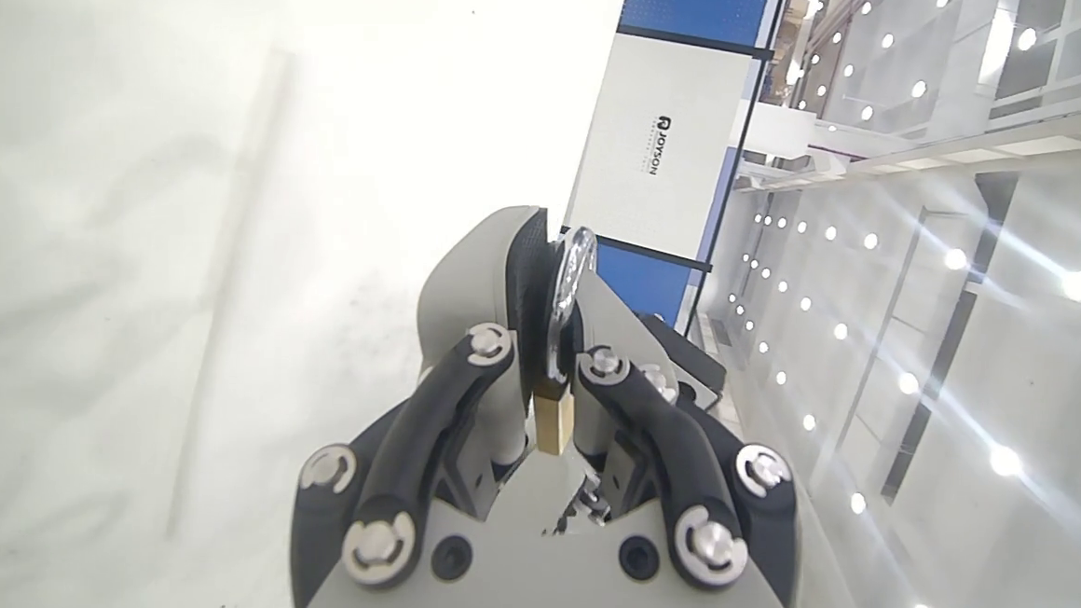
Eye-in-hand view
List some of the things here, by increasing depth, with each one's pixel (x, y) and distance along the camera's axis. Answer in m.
white partition panel: [652, 164], 2.934 m
blue partition panel: [645, 283], 3.080 m

